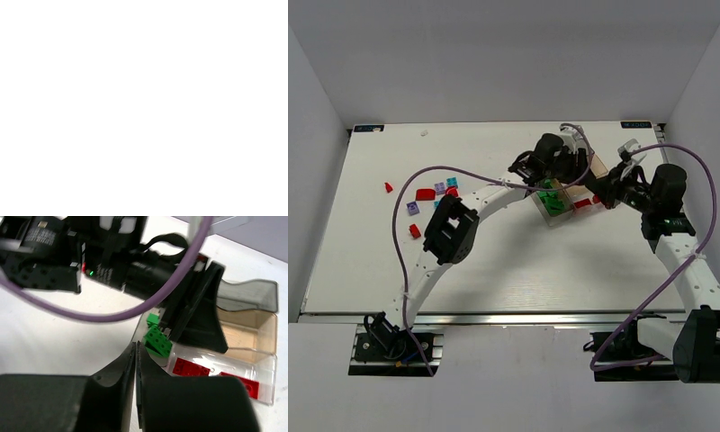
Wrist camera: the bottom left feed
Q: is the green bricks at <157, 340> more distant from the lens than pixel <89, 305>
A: No.
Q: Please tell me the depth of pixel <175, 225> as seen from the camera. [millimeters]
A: ~561 millimeters.
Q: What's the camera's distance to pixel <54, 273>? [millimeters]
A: ~182 millimeters.
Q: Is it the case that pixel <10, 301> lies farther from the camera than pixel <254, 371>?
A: Yes.
